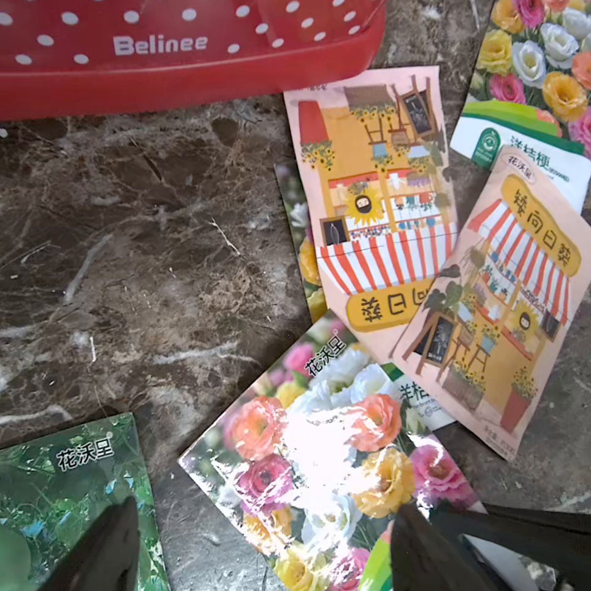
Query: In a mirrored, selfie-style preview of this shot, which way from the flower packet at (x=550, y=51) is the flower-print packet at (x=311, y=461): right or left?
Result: Right
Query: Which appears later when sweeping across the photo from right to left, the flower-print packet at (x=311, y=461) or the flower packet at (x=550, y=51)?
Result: The flower-print packet
